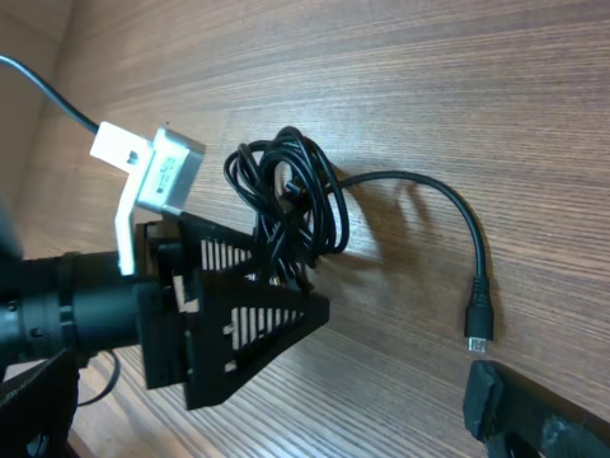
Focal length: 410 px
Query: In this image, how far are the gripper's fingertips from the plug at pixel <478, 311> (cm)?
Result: around 19.1 cm
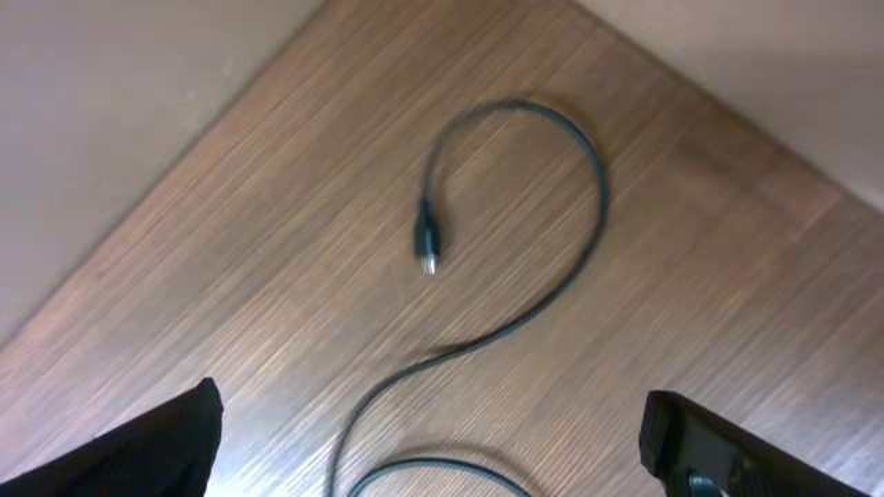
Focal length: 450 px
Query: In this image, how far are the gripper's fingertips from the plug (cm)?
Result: around 23.6 cm
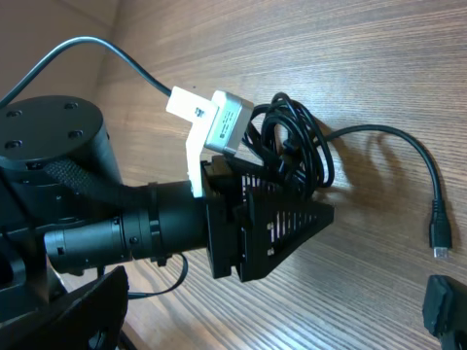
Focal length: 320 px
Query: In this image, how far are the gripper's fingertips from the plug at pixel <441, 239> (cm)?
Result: around 18.8 cm
